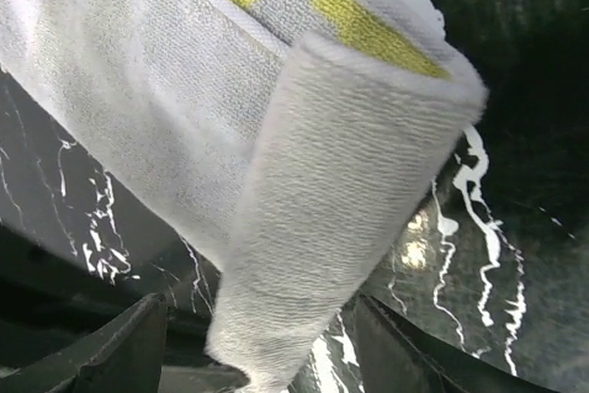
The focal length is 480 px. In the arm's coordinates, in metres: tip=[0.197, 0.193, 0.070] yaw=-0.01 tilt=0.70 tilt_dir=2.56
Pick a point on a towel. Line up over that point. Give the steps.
Towel: pixel (329, 99)
Going straight down, the gripper lands at: (281, 287)
Error right in the picture ~ 0.011 m
Error up in the picture ~ 0.061 m
Picture right, in the arm's axes = (cos(yaw), sin(yaw)) = (cos(-0.01), sin(-0.01)) = (1.000, -0.010)
Picture up, in the arm's axes = (-sin(yaw), cos(yaw)) = (0.010, 1.000)
Move = error right * picture right + error up * picture up = 0.011 * (1.000, -0.010) + 0.061 * (0.010, 1.000) = (0.012, 0.061) m
Goal = tip + move = (0.197, 0.193) + (0.012, 0.061) = (0.209, 0.254) m
Distance to move = sqrt(0.012**2 + 0.061**2) = 0.062 m
Lined up before the move (within 0.02 m)? 0.062 >= 0.02, so no
